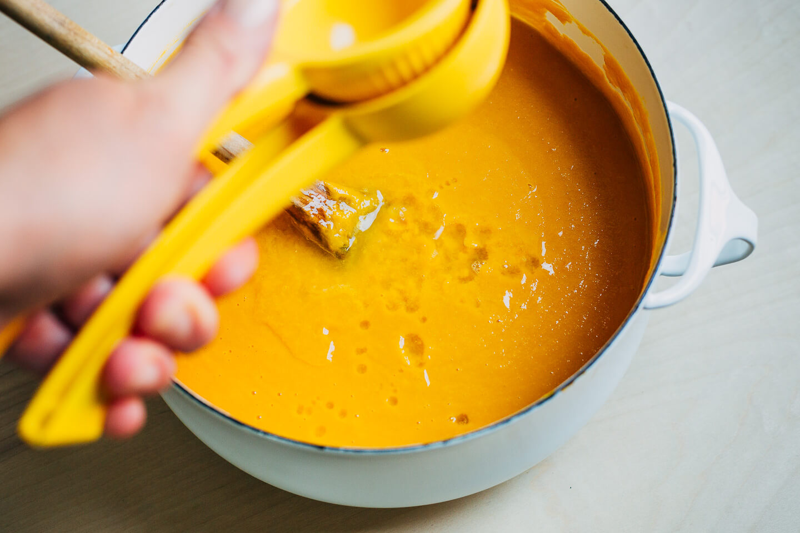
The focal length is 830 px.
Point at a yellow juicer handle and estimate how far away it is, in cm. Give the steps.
Position in the image: (181, 258)
Edge pixels: (21, 436), (335, 114)
Span in the image = sqrt((335 - 21)^2 + (436 - 114)^2) = 450 px
Actual span ≈ 14.9 cm
Distance from the camera = focal length * actual span / span in the image = 830 * 14.9 / 450 = 27.5 cm
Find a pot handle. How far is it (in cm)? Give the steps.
Position in the image: (714, 221)
Edge pixels: (688, 295), (710, 134)
Span in the image = sqrt((710 - 688)^2 + (295 - 134)^2) = 162 px
Actual span ≈ 7.1 cm
Distance from the camera = focal length * actual span / span in the image = 830 * 7.1 / 162 = 36.4 cm
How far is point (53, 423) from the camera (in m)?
0.26
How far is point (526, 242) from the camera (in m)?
0.43
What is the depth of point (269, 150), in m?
0.29
